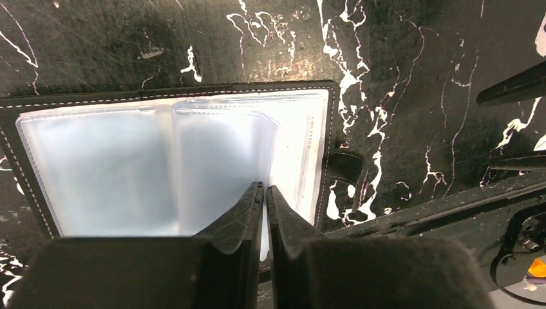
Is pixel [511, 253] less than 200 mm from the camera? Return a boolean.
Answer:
false
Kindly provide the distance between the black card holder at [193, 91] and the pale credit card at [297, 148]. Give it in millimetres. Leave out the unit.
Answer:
65
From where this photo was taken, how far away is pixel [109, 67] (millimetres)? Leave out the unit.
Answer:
121
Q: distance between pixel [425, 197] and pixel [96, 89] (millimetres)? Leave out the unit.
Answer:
225
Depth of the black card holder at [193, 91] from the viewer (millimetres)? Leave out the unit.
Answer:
132
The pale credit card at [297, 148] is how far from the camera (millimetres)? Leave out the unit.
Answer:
160
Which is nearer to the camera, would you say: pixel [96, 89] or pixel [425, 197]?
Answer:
pixel [96, 89]
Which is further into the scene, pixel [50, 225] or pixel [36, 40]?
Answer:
pixel [50, 225]
